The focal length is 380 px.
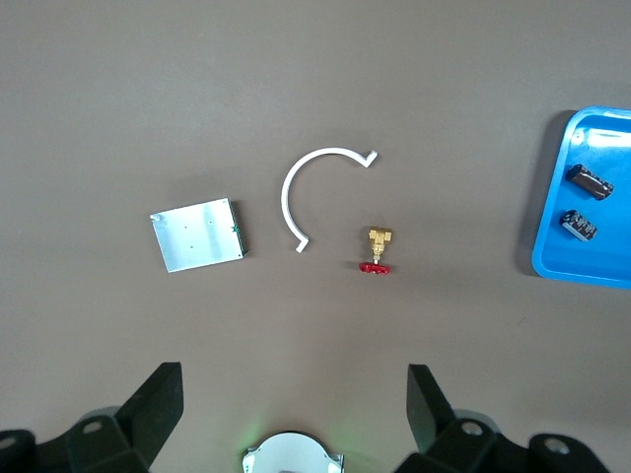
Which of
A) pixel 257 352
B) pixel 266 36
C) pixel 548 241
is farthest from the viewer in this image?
pixel 257 352

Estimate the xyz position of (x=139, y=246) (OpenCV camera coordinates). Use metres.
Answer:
(-0.309, 0.011, 0.656)

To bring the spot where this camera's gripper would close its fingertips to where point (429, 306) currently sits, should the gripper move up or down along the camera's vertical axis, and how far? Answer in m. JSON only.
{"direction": "down", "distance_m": 0.052}

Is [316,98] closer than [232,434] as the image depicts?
Yes

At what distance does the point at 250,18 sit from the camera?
56.8 centimetres

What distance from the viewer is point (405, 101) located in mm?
585

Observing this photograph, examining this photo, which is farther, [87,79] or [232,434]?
[232,434]

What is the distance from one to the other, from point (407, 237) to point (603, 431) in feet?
1.707

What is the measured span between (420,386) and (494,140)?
560 millimetres

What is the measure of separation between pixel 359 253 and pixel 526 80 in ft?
1.205

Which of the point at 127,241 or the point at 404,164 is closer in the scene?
the point at 404,164

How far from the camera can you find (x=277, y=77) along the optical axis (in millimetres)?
585

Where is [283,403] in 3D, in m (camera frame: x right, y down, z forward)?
(-0.066, 0.304, 0.710)

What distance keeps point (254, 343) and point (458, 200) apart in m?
0.428

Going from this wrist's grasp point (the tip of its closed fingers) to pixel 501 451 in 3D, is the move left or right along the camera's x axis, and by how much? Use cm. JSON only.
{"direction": "right", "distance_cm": 5.8}

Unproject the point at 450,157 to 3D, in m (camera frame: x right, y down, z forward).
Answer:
(0.207, -0.132, 0.600)

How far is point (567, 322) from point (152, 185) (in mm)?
742

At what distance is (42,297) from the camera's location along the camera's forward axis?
2.243ft

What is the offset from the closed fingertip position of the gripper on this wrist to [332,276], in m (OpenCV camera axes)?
(0.034, -0.001, 0.488)

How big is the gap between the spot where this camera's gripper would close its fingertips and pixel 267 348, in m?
0.546

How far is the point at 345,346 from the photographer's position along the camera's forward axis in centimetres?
68.0

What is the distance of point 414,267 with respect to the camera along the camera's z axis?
0.642m

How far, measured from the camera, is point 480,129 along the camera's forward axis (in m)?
0.589

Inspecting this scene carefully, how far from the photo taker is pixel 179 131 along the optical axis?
2.000 feet

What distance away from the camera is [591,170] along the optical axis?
1.950 feet

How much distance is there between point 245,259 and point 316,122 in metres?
0.255

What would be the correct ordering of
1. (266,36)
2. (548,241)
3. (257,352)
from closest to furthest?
(266,36) → (548,241) → (257,352)
